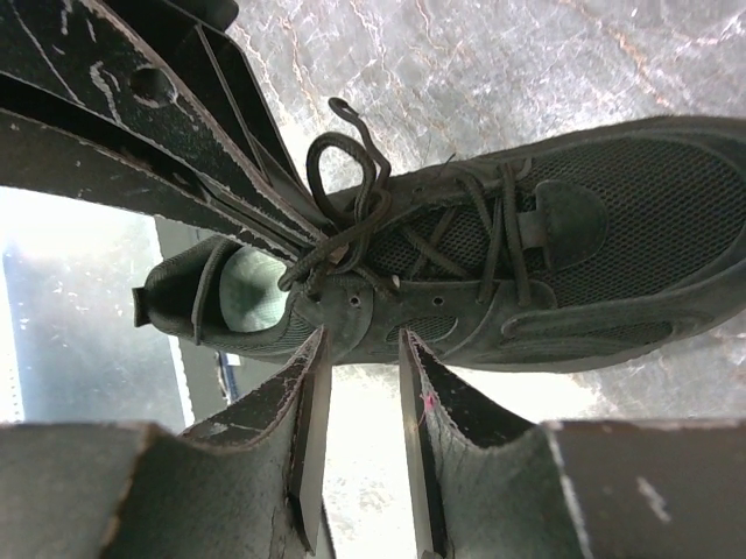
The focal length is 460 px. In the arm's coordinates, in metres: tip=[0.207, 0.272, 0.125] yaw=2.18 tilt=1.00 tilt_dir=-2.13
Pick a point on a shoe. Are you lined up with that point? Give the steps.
Shoe: pixel (578, 250)
Spot straight below the gripper: (478, 322)
Error right in the image ≈ 0.060 m
Error up in the image ≈ 0.030 m
Image right, in the arm's axes = (cos(yaw), sin(yaw)) = (cos(2.18), sin(2.18)) = (-0.572, 0.820)
Image up, in the arm's axes = (-sin(yaw), cos(yaw)) = (-0.820, -0.572)
Move = error right · image right + error up · image up = 0.060 · (-0.572, 0.820) + 0.030 · (-0.820, -0.572) = (-0.059, 0.032) m
New position = tip + move = (0.207, 0.272) + (-0.059, 0.032) = (0.148, 0.304) m
Distance to move = √((-0.059)² + 0.032²) = 0.067 m
Lined up (within 0.02 m)? 0.067 ≥ 0.02, so no
